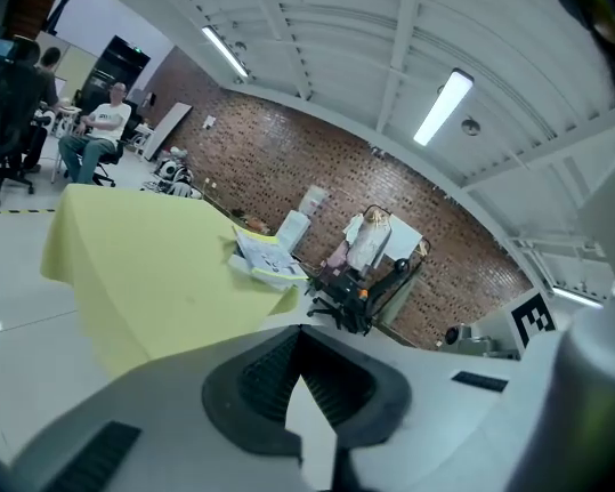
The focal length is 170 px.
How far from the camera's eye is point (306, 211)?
8.324 feet

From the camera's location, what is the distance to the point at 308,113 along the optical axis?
2.693 meters

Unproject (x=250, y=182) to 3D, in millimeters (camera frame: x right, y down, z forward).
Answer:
(-1023, -1163, 2913)

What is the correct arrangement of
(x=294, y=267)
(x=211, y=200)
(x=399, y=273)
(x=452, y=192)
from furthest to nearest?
(x=211, y=200) > (x=452, y=192) > (x=399, y=273) > (x=294, y=267)

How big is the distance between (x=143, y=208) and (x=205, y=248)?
235mm

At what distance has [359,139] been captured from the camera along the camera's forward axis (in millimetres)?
2594

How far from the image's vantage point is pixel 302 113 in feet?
8.893

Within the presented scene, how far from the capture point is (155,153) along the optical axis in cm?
306.0

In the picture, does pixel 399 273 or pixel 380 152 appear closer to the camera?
pixel 399 273

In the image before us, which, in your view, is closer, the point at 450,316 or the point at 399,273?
the point at 399,273

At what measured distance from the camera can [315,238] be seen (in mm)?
2778

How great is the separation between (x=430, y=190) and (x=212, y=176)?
401.6 cm

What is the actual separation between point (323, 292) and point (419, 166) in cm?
257.5

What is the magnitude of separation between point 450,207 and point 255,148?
3.587 metres

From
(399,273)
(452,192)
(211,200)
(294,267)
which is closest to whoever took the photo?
(294,267)

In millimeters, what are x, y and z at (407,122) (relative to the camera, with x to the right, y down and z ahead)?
(1585, -1895, 2156)

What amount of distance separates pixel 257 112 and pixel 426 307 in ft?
15.675

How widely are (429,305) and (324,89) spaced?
414.0 centimetres

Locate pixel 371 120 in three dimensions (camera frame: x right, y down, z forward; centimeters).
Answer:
(114.0, -217.3, 254.3)

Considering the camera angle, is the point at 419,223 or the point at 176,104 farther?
the point at 176,104

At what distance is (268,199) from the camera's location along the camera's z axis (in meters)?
2.862

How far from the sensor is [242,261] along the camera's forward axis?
447mm

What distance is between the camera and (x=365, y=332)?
6.844ft
